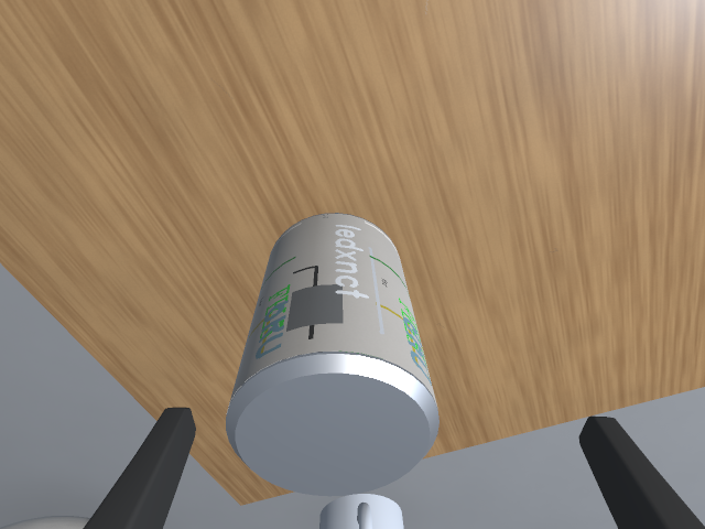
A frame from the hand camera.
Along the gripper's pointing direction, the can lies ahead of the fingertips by 18 mm.
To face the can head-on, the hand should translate 16 mm to the left and 2 mm up.
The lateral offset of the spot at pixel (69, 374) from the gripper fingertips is 196 mm to the left.
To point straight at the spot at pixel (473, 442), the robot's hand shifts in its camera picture down.
